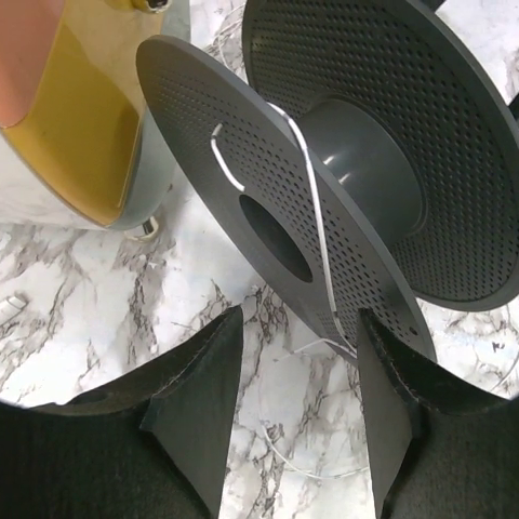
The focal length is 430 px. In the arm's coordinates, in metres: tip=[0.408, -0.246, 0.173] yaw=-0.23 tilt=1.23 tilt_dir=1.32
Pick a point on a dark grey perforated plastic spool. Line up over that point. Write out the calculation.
Dark grey perforated plastic spool: at (385, 56)
Where the gripper would land: (296, 368)
Offset right in the image: about 0.031 m
Offset up in the image: about 0.092 m
Image right, in the arm's axes = (cos(yaw), sin(yaw)) = (cos(-0.23), sin(-0.23)) = (0.974, -0.228)
Image up, in the arm's axes = (-sin(yaw), cos(yaw)) = (0.228, 0.974)
Move = offset right * image right + offset up * image up = 0.031 * (0.974, -0.228) + 0.092 * (0.228, 0.974) = (0.051, 0.083) m
Goal = tip + move = (0.408, -0.246) + (0.051, 0.083) = (0.459, -0.163) m
Length of the move = sqrt(0.051^2 + 0.083^2) = 0.097 m
Lined up before moving (within 0.02 m)? 0.097 >= 0.02, so no
